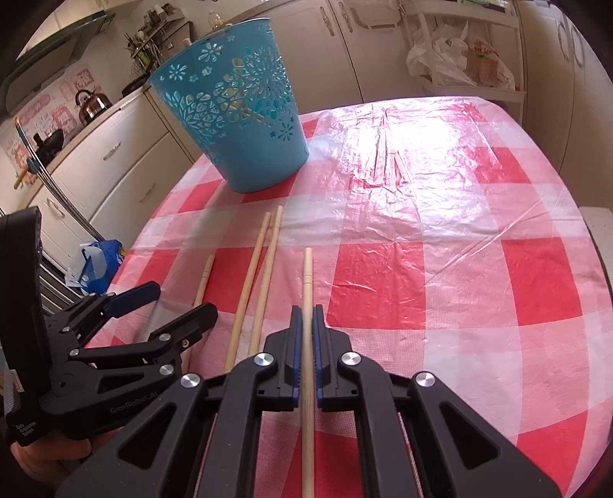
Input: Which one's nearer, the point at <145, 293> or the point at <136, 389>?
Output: The point at <136, 389>
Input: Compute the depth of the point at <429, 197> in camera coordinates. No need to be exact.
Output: Around 151 millimeters
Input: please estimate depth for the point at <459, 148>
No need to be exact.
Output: Around 170 millimeters
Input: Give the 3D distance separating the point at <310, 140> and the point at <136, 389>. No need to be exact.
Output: Around 289 millimeters
